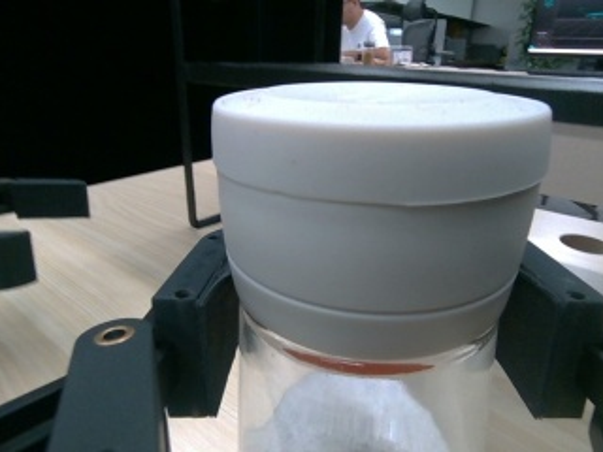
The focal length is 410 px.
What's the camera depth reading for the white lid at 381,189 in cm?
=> 5.2
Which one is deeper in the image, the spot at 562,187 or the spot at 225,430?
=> spot at 562,187
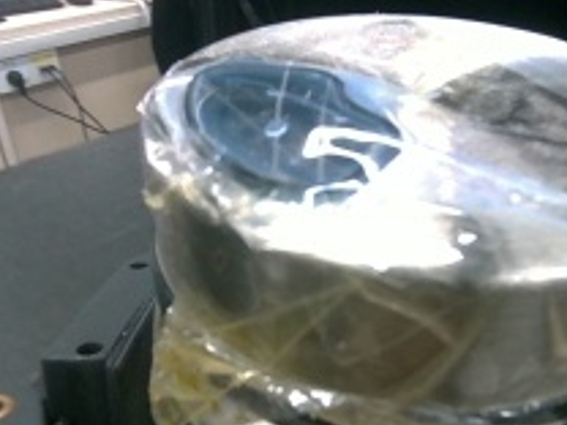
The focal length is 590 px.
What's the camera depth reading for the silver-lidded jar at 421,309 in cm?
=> 5.0
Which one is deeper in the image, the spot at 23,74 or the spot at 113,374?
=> spot at 23,74
